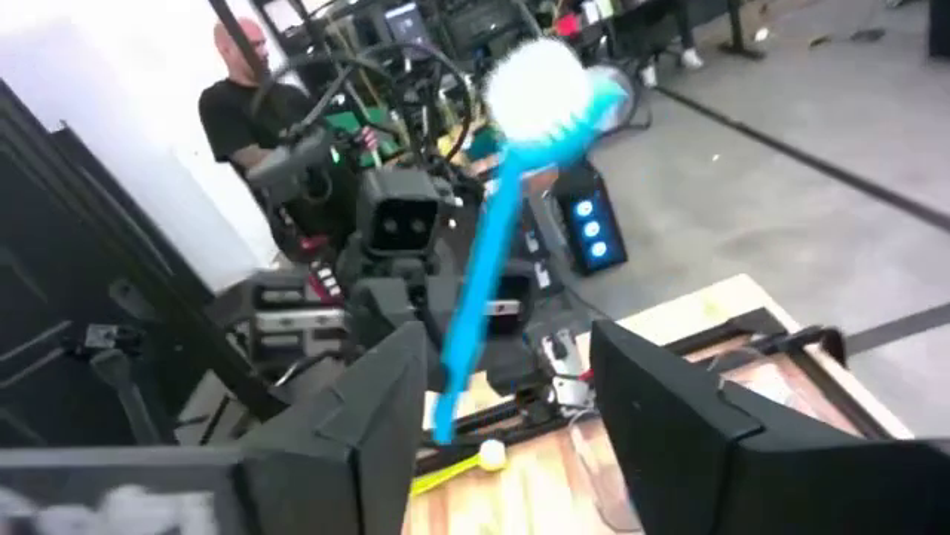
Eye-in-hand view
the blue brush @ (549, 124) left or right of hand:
right
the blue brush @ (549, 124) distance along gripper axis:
0.070 m
